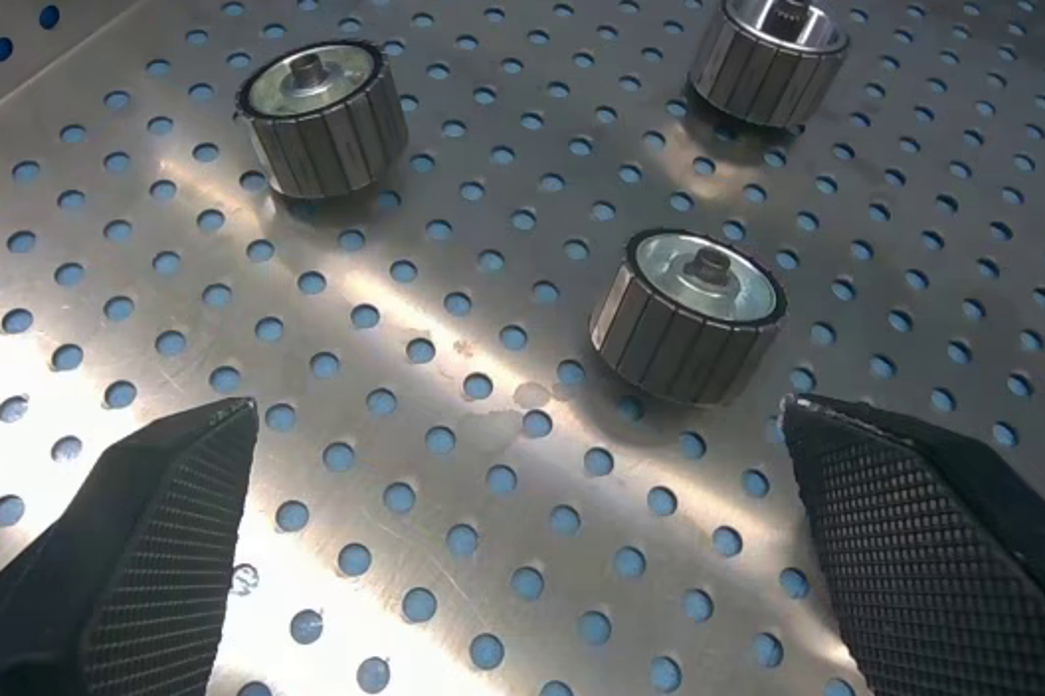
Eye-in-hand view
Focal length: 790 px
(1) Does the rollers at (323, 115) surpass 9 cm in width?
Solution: No.
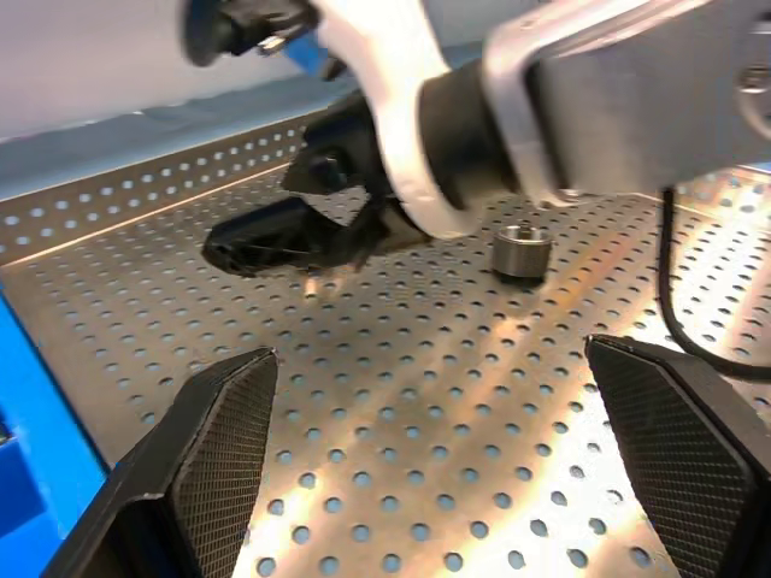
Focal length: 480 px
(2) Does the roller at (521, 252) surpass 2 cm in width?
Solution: Yes.
